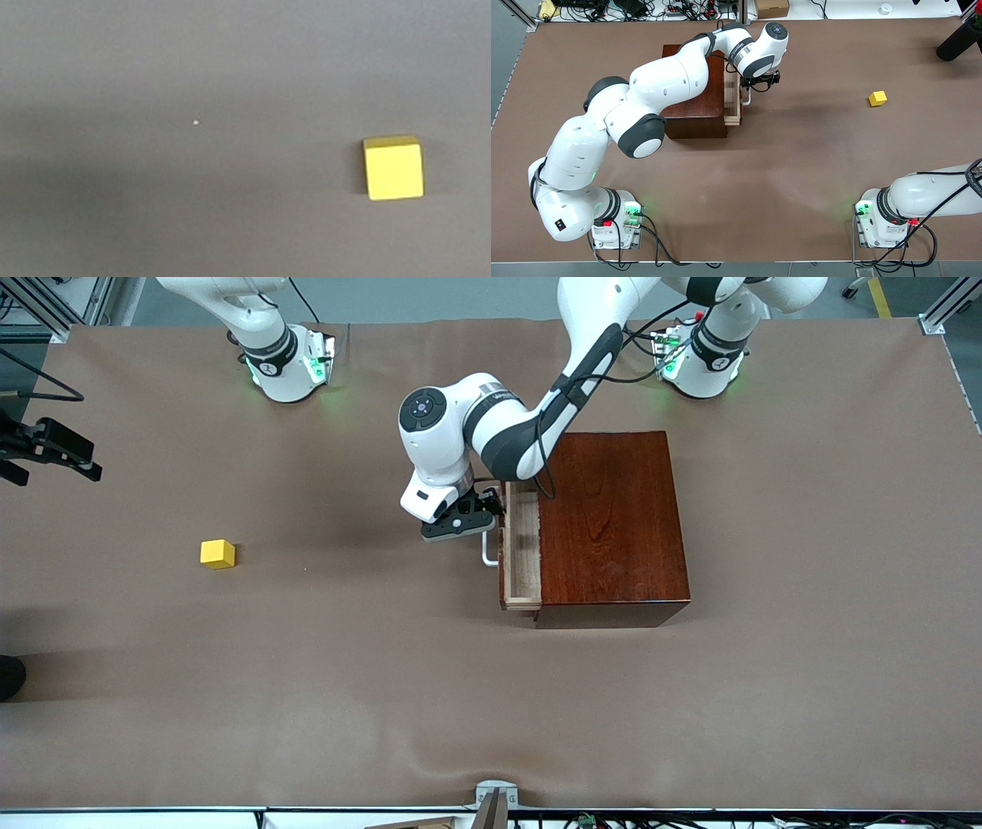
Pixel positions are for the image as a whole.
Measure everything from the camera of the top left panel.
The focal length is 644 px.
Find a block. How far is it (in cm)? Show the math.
Location: (394, 171)
Edge pixels: (363, 170), (423, 166)
Size in pixels = √((423 - 363)² + (170 - 166)²) = 60 px
Physical size ≈ 5.4 cm
Depth = focal length · physical size / size in pixels = 644 · 5.4 / 60 = 58.0 cm
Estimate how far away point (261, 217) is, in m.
0.641
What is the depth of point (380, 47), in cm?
61.8
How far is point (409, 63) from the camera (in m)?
0.620
